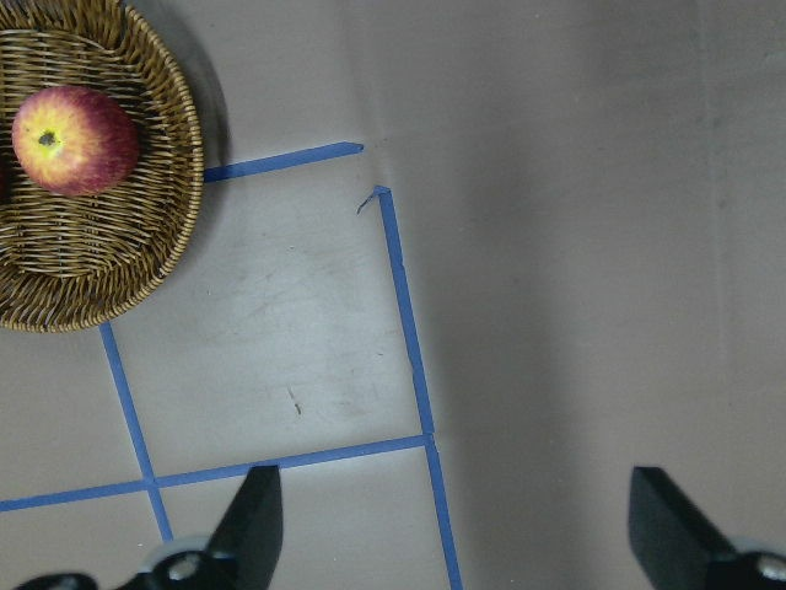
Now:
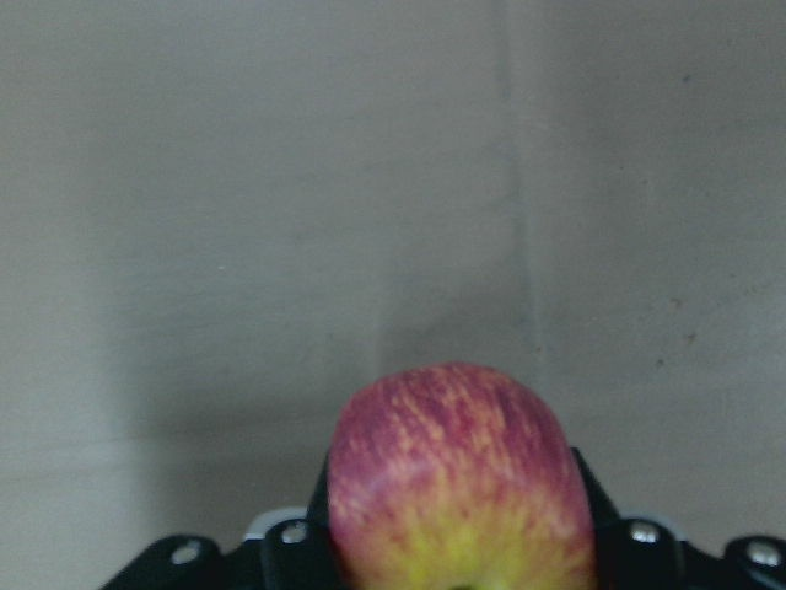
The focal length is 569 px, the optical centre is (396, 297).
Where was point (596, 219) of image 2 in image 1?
out of view
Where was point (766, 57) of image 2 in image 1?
out of view
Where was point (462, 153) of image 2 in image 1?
out of view
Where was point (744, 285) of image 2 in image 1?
out of view
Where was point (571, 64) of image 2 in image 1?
out of view
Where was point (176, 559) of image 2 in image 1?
on the gripper
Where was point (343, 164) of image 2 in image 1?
out of view
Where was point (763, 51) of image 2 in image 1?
out of view
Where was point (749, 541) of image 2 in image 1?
on the gripper
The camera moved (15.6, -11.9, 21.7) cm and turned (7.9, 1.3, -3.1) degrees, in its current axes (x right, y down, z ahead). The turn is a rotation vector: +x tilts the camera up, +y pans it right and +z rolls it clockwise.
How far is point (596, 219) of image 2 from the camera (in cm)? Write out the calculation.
Same point in image 1: out of view, so can't triangulate
Depth ~ 20.2 cm
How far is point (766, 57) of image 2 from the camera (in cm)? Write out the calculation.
Same point in image 1: out of view, so can't triangulate
Depth ~ 19.9 cm
